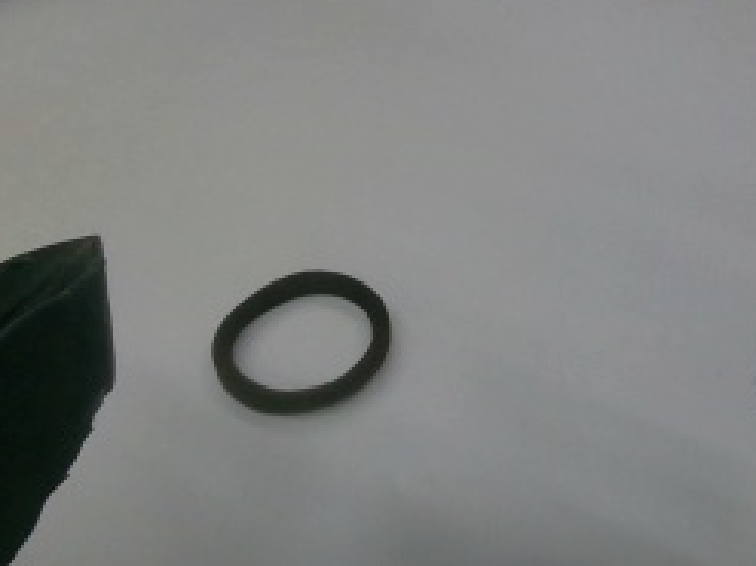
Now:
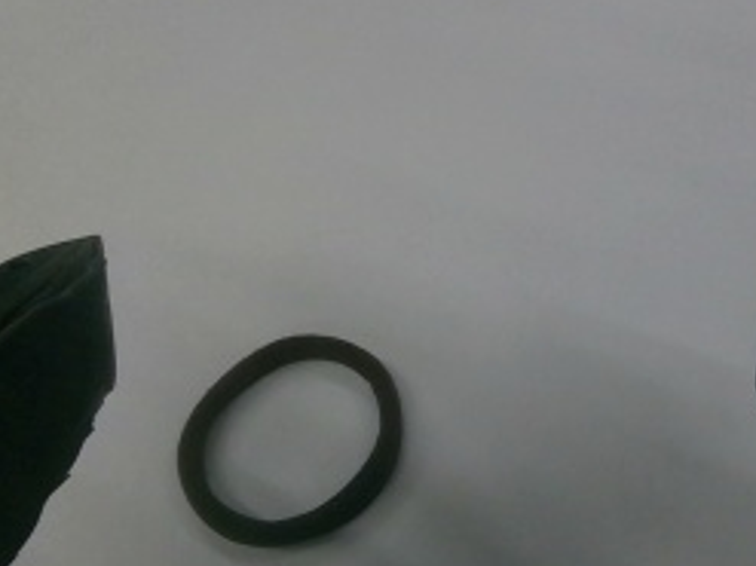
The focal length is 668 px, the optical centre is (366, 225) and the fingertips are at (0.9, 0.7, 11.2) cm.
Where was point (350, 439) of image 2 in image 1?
[350, 346]
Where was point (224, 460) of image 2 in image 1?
[248, 355]
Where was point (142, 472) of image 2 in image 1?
[181, 363]
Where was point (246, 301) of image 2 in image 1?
[269, 250]
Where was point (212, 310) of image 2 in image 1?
[242, 255]
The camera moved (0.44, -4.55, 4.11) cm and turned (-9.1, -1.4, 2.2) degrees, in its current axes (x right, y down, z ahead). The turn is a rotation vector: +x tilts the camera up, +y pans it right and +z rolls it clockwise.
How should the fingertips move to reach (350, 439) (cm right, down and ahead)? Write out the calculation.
Match in image 1: (350, 346)
Lens distortion: small
Without the rotation = (350, 346) rotated by (9.1, 1.4, -2.2) degrees = (369, 239)
Disparity in y = 239 - 439 = -200 px
Pixels from centre = 239 - 225 = 14 px
Depth = (focal length × move down - pixels from centre × move ahead) / disparity = (668 × (-4.55) - 14 × 4.11) / (-200) = (-3039.4 - 57.54) / (-200) = -3096.94 / (-200) = 15.5 cm
Right of the camera = (x - centre x) × depth / focal length = (350 - 366) × 15.5 / 668 = -0.4 cm
Down from the camera = (y - centre y) × depth / focal length = (439 - 225) × 15.5 / 668 = 5.0 cm
From the fingertips = (right, down, depth) - fingertips = (-0.4, 5.0, 15.5) - (0.9, 0.7, 11.2) = (-1.3, 4.3, 4.3) cm
Between the fingers? no
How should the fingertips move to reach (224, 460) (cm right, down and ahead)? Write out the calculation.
Match in image 1: (248, 355)
Lens distortion: small
Without the rotation = (248, 355) rotated by (9.1, 1.4, -2.2) degrees = (270, 251)
Disparity in y = 251 - 460 = -209 px
Pixels from centre = 251 - 225 = 26 px
Depth = (focal length × move down - pixels from centre × move ahead) / disparity = (668 × (-4.55) - 26 × 4.11) / (-209) = (-3039.4 - 106.86) / (-209) = -3146.26 / (-209) = 15.1 cm
Right of the camera = (x - centre x) × depth / focal length = (224 - 366) × 15.1 / 668 = -3.2 cm
Down from the camera = (y - centre y) × depth / focal length = (460 - 225) × 15.1 / 668 = 5.3 cm
From the fingertips = (right, down, depth) - fingertips = (-3.2, 5.3, 15.1) - (0.9, 0.7, 11.2) = (-4.1, 4.6, 3.9) cm
Between the fingers? no
